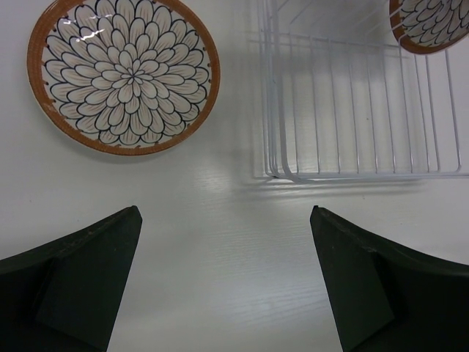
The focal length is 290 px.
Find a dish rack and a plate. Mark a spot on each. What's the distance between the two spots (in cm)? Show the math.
Dish rack: at (360, 109), depth ≈ 42.4 cm
Plate: at (124, 71), depth ≈ 33.9 cm
Gap across the image ≈ 31.8 cm
Depth gap = 42.4 − 33.9 = 8.5 cm
Total distance = √(gap across the image² + depth gap²) = √(31.8² + 8.5²) = 32.9 cm
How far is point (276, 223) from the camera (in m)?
0.369
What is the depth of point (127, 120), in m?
0.332
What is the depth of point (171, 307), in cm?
32.6
